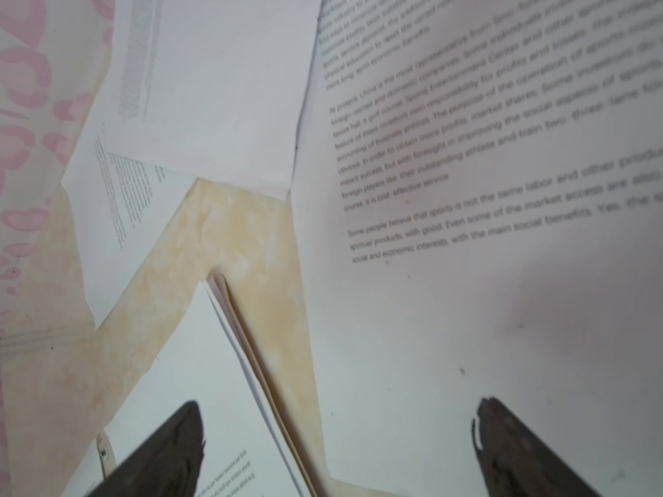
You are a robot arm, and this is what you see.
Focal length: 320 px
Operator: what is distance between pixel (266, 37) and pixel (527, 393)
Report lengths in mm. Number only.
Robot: 227
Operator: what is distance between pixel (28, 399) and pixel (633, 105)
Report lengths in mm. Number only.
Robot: 782
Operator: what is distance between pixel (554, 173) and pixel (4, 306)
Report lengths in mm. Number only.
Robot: 923
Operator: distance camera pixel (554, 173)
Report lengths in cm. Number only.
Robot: 11.2
